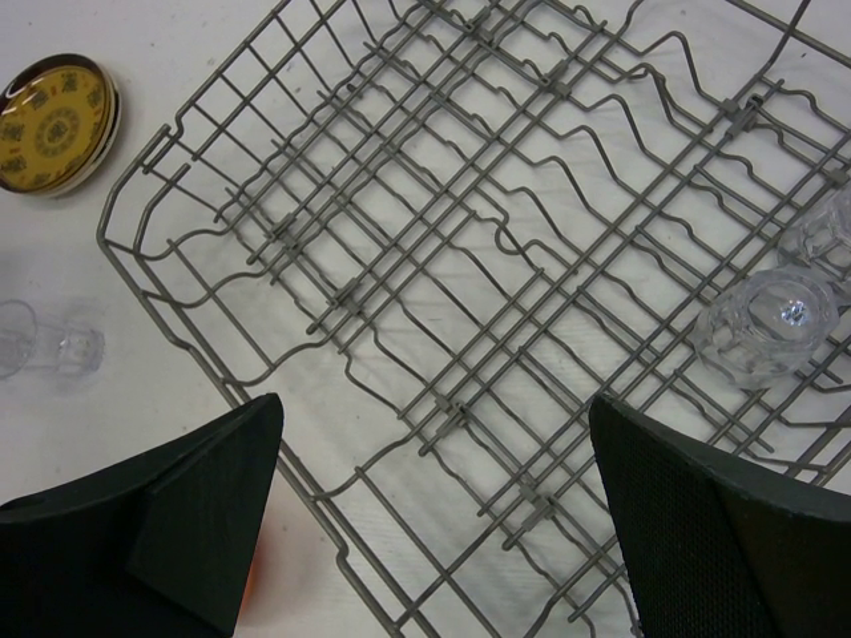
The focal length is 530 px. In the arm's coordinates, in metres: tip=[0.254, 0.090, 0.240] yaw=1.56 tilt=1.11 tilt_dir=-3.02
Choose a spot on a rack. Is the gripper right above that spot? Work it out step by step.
Rack: at (476, 209)
Where the gripper would land: (522, 420)
Gap right in the image ≈ -0.029 m
Gap up in the image ≈ 0.159 m
Image right, in the arm's axes = (cos(yaw), sin(yaw)) = (cos(1.56), sin(1.56)) = (0.011, 1.000)
Image up, in the arm's axes = (-sin(yaw), cos(yaw)) = (-1.000, 0.011)
Move = gap right × image right + gap up × image up = -0.029 × (0.011, 1.000) + 0.159 × (-1.000, 0.011) = (-0.159, -0.027) m
Target = tip + move = (0.254, 0.090) + (-0.159, -0.027) = (0.095, 0.063) m
Distance to move = √((-0.159)² + (-0.027)²) = 0.161 m
Lined up (within 0.02 m)? 0.161 ≥ 0.02, so no
